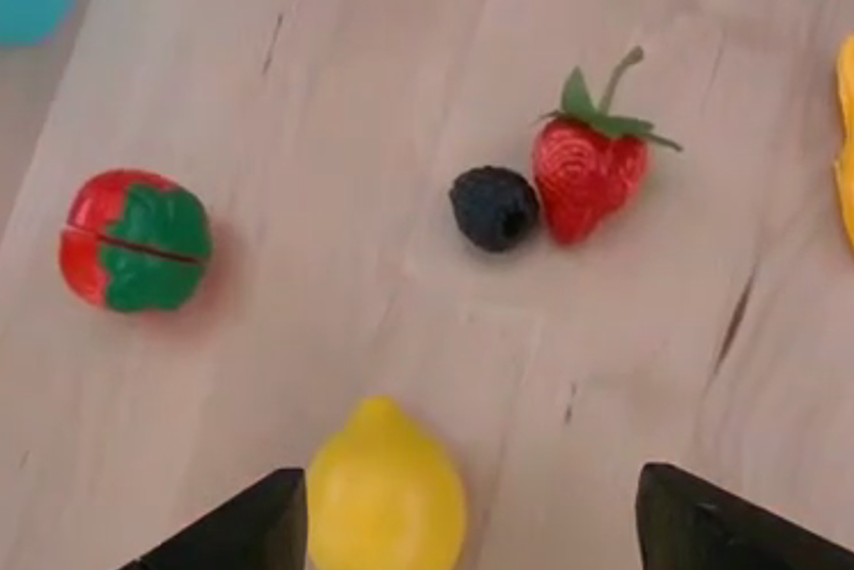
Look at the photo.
[request] If the picture were reflected across its vertical centre line, is the yellow lemon then to the left or right of the strawberry at (588, 157)?
[reply] right
[request] Which way would a fan aimed from the strawberry at (588, 157) at the yellow lemon push the air, right or left as seen by the camera?
[reply] left
[request] If a zoomed-in crop is centered on the tomato at (134, 240) and I want it on the blackberry instead, which way do I slide the crop, right or left?
[reply] right
[request] If sunlight bounced off a mirror at the tomato at (134, 240) and landed on the blackberry, which way in the frame would the reflected light travel, right or left?
[reply] right
